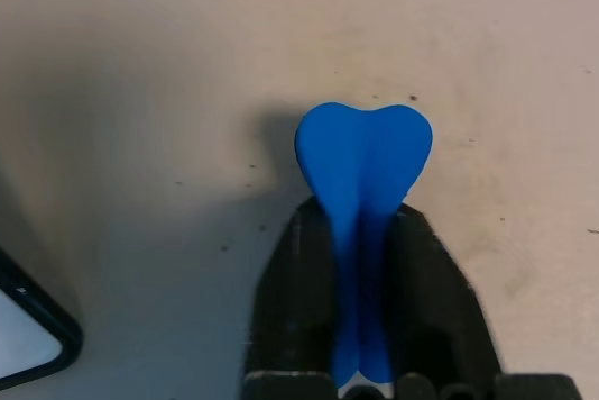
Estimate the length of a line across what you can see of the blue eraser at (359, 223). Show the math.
Real span: about 6.3 cm
Edge pixels: (353, 376), (365, 110)
Apparent span = sqrt((365 - 353)^2 + (376 - 110)^2) = 266 px
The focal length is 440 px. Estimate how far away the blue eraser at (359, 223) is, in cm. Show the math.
Depth = focal length * real span / apparent span = 440 * 6.3 / 266 = 10.4 cm
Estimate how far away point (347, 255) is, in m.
0.104
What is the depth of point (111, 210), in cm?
12.1
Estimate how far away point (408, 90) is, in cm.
11.9
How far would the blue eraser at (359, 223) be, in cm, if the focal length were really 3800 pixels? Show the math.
Depth = focal length * real span / apparent span = 3800 * 6.3 / 266 = 90.0 cm
